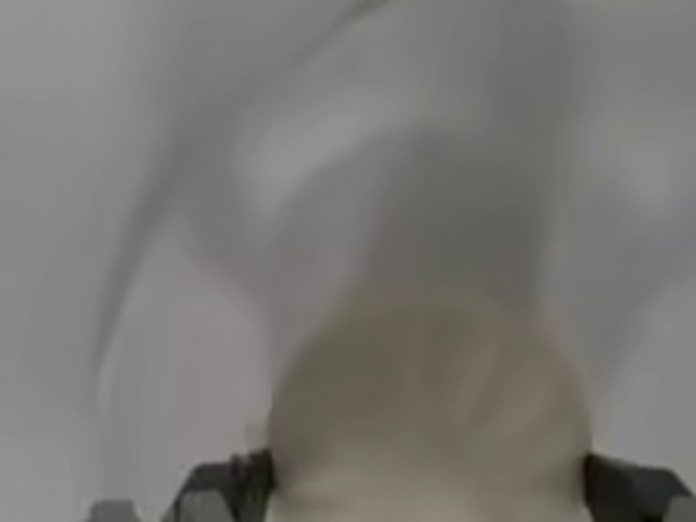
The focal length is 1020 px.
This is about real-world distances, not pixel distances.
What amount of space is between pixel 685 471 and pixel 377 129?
0.14 metres

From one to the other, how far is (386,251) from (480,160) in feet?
0.12

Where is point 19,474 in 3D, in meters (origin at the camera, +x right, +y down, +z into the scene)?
(-0.095, 0.062, 0.296)

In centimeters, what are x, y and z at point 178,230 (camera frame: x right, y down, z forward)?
(-4.4, -0.8, 26.8)

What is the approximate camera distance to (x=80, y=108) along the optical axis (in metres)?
0.29

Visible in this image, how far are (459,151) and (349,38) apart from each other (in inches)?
1.75

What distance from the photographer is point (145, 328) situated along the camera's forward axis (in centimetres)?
27.1

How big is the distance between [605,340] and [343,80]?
0.349 feet

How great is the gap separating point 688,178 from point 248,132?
12.5 centimetres

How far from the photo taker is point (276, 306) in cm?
28.3

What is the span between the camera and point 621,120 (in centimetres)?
28.2

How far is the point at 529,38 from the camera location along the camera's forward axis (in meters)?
0.27

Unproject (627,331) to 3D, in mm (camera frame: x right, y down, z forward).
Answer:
(81, 20, 292)

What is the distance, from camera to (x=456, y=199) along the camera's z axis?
11.21 inches

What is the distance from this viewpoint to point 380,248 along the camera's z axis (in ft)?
0.94

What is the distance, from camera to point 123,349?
270mm

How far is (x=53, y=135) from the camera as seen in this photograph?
291mm

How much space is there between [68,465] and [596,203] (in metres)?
0.17
